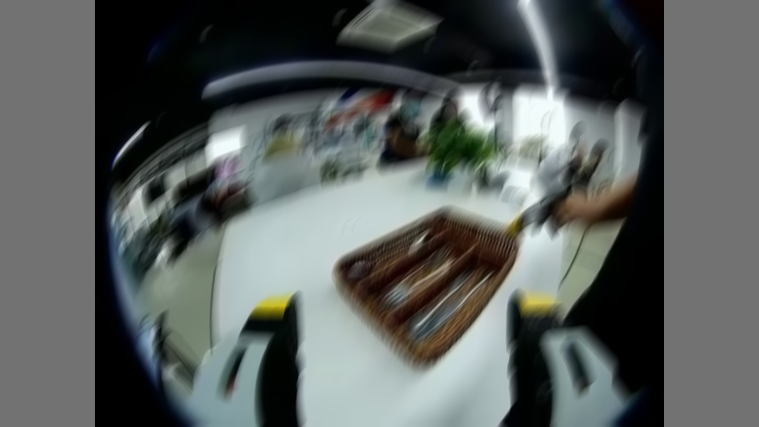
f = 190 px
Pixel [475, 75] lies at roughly 358.3 centimetres from the camera.
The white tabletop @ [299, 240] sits 52.8 centimetres from the camera.
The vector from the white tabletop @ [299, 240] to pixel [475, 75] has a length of 550.4 centimetres.
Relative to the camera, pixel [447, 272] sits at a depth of 32.6 centimetres.
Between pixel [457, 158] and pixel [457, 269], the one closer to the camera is pixel [457, 269].
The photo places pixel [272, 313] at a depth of 7.5 centimetres.
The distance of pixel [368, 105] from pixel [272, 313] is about 612.3 centimetres.
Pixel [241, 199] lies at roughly 135.1 centimetres from the camera.
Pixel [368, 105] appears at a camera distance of 499.3 centimetres.
